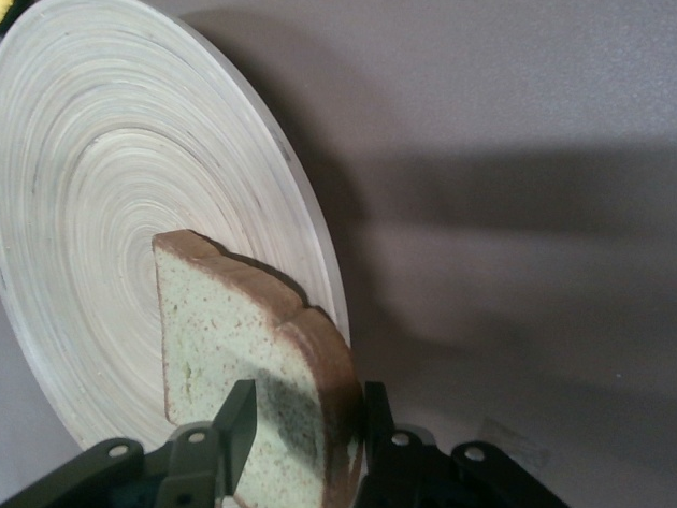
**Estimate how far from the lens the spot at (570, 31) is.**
about 13.4 centimetres

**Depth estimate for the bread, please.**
about 16.9 centimetres

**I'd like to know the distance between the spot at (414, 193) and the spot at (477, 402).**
about 9.5 centimetres

